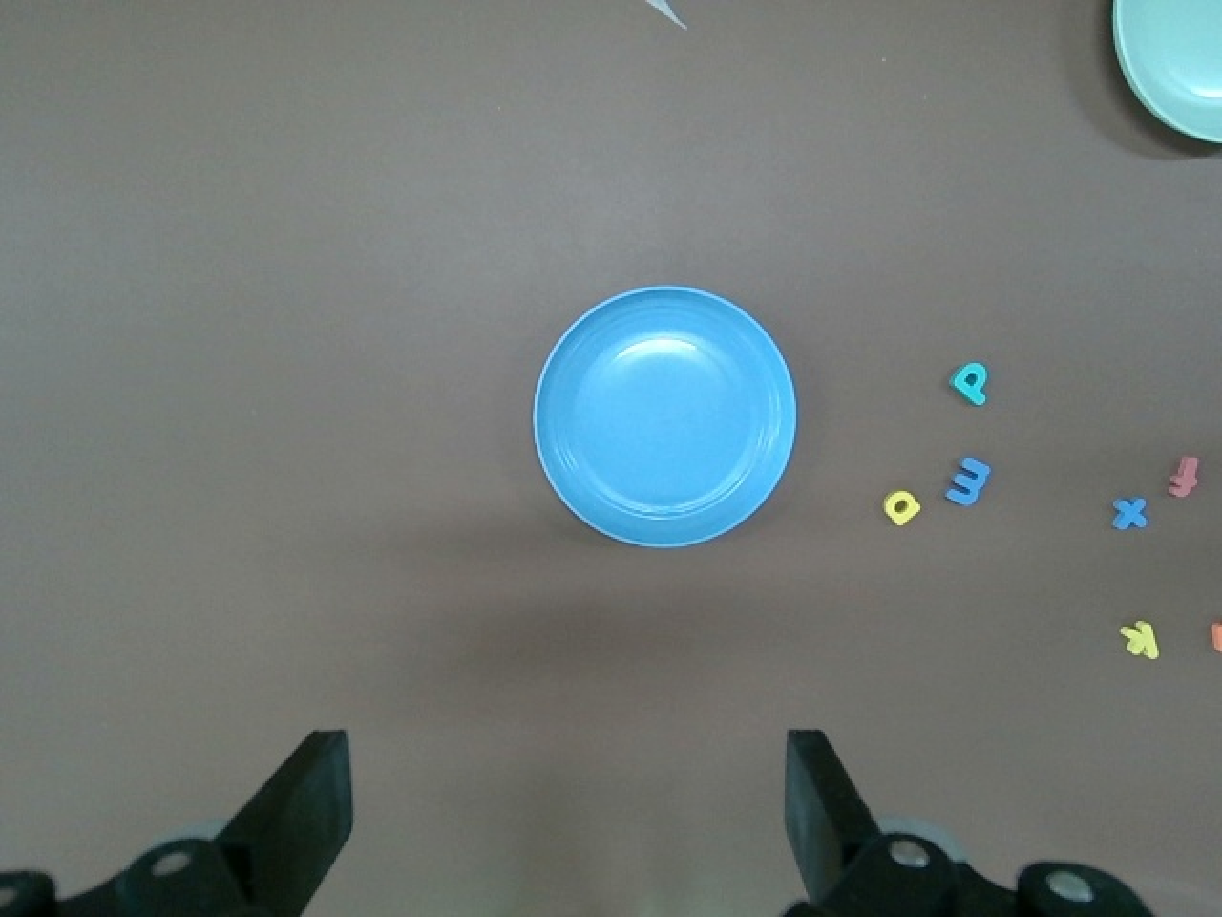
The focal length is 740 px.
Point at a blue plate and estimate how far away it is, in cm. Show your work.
Pixel: (663, 400)
Endpoints: (535, 417), (795, 417)
Size in the image = 795 - 535 = 260 px
Physical size ~ 19.5 cm
Distance from the camera = focal length * physical size / size in the image = 740 * 19.5 / 260 = 55.5 cm
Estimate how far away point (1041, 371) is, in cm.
58.3
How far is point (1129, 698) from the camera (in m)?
0.63
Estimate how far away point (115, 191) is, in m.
0.54
